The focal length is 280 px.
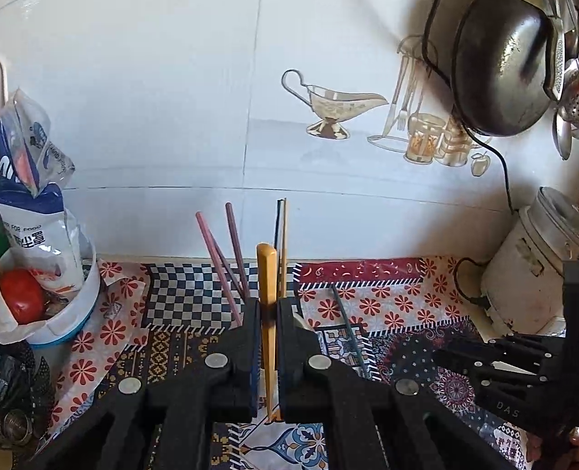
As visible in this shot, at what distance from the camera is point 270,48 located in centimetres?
25.0

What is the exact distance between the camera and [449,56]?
267 millimetres

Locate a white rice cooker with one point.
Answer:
(544, 270)

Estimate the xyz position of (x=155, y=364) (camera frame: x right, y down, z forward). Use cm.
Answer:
(-17.7, 17.4, 31.7)

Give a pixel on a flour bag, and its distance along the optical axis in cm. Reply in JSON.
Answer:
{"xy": [38, 202], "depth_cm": 18.9}

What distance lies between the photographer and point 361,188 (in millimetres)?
387

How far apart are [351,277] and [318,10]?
406 millimetres

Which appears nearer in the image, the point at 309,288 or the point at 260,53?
the point at 260,53

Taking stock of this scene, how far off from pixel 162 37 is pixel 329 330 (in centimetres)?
44.6

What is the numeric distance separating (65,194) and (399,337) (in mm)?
562

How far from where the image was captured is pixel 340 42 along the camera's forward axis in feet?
0.83

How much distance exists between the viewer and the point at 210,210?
0.37 meters

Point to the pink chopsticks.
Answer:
(214, 252)

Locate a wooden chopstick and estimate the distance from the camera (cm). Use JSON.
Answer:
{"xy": [268, 329], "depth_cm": 12.1}

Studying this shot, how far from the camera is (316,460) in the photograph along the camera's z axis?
0.26 metres

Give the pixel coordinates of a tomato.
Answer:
(23, 297)

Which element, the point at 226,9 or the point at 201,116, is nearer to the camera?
the point at 226,9

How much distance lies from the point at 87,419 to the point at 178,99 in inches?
12.11

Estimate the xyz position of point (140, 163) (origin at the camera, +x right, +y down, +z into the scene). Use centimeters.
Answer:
(-18.6, -9.0, 31.0)

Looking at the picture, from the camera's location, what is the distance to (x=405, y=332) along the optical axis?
0.42 meters

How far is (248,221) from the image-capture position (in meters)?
0.39

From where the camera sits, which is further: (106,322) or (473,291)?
(473,291)

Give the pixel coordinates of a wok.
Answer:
[502, 60]
